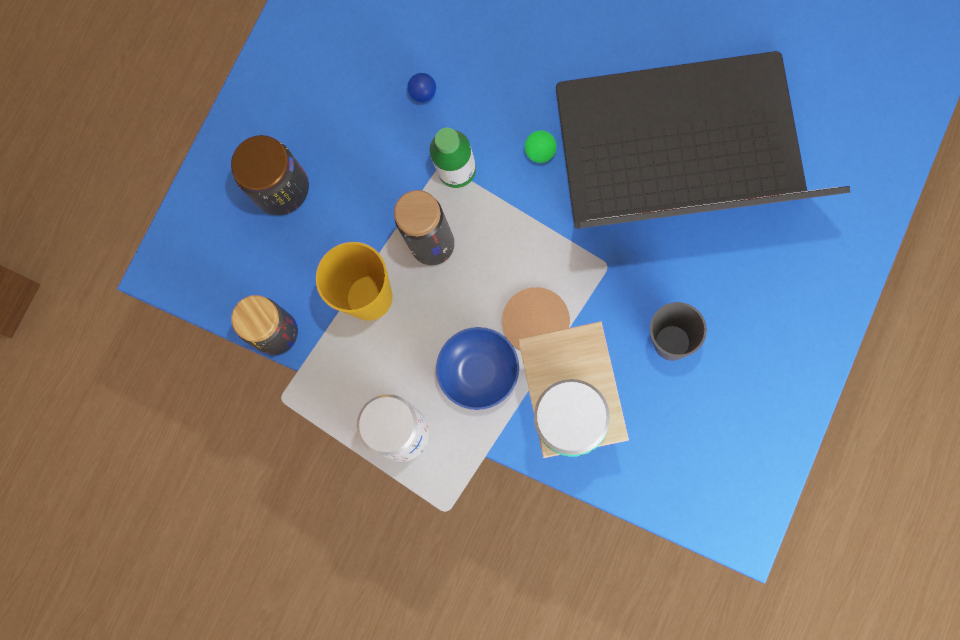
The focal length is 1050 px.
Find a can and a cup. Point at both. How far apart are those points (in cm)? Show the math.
Can: pixel (392, 428), depth ≈ 125.5 cm
Cup: pixel (677, 330), depth ≈ 135.5 cm
Difference in the image plane ≈ 37.8 cm
Depth difference = 135.5 - 125.5 = 10.0 cm
Total distance = √(difference in the image plane² + depth difference²) = √(37.8² + 10.0²) = 39.1 cm
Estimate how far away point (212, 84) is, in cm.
228.1
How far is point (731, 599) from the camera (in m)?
1.96
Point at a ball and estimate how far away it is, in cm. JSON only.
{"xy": [540, 146], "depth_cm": 138.5}
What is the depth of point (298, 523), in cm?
206.6
